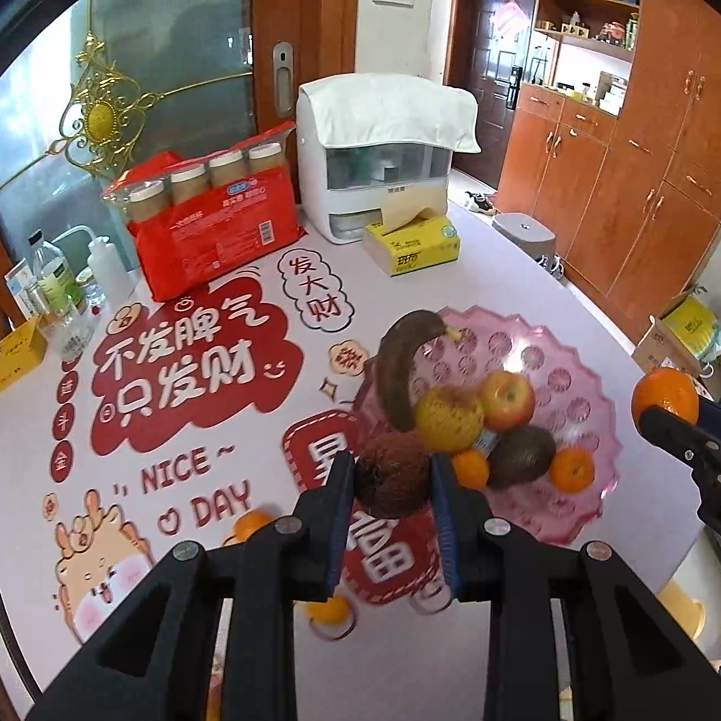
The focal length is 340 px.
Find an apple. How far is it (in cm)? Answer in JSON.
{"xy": [508, 397], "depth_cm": 33.4}
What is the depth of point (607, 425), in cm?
30.9
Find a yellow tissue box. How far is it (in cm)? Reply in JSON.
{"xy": [414, 244], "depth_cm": 50.2}
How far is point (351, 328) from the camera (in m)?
0.455
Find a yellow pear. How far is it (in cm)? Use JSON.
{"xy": [448, 416], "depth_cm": 30.4}
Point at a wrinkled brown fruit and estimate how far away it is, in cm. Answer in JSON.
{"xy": [391, 480], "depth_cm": 10.9}
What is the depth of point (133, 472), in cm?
30.7
